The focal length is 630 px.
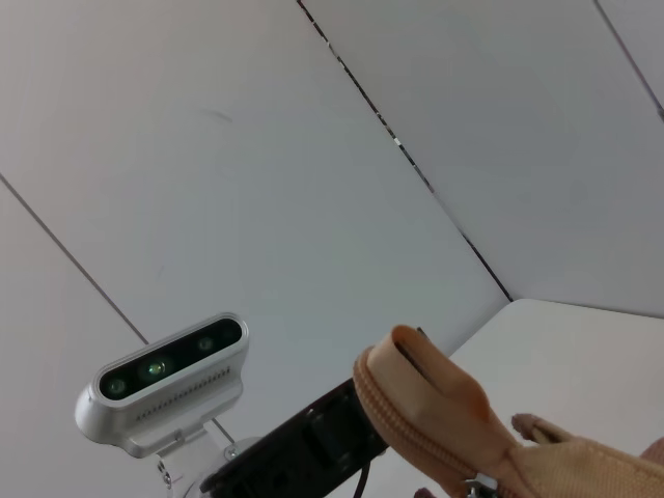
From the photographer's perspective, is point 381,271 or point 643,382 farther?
point 381,271

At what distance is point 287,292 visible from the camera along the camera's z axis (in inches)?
31.38

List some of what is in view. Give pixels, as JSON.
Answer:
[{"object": "zipper", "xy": [415, 441]}]

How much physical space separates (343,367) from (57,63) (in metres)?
0.498

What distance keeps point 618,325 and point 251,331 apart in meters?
0.418

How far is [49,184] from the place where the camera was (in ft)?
2.349

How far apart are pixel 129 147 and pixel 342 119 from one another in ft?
0.876

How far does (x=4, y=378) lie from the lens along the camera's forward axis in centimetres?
70.3

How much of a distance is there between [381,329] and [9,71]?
0.535 meters

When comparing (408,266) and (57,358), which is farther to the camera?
(408,266)

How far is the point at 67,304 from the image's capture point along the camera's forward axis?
2.369ft

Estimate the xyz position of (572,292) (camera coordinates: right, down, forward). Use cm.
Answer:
(26.7, 4.8, 72.4)

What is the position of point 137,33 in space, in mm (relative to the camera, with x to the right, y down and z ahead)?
(-236, -254, 742)

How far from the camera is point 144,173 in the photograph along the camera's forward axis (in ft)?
2.446

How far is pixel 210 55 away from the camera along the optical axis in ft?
2.514

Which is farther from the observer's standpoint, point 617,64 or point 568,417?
point 568,417

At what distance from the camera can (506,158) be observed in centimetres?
66.0

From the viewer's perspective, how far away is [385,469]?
2.309 ft
